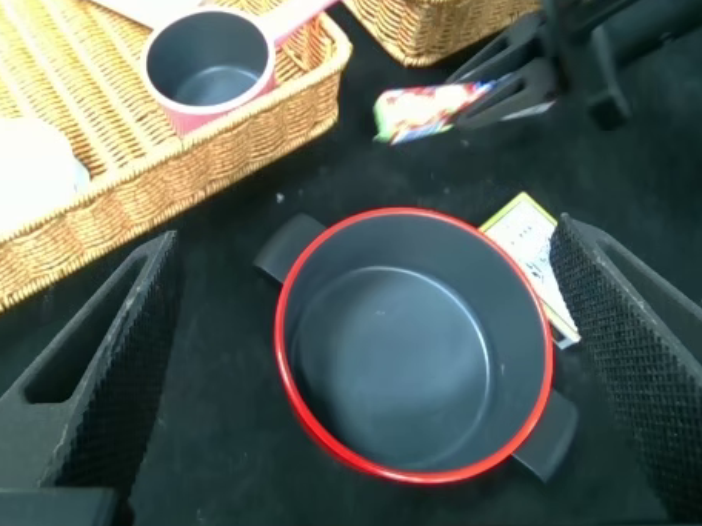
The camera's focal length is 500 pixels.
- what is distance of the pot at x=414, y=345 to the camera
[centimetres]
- 32.3 centimetres.
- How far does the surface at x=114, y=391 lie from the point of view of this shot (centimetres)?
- 7.9 centimetres.
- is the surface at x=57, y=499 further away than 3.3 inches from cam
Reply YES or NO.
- NO.
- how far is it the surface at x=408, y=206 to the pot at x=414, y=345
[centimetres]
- 10.5 centimetres.
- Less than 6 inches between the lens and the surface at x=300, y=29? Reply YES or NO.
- NO.
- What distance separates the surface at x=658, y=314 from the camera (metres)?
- 0.097 metres.
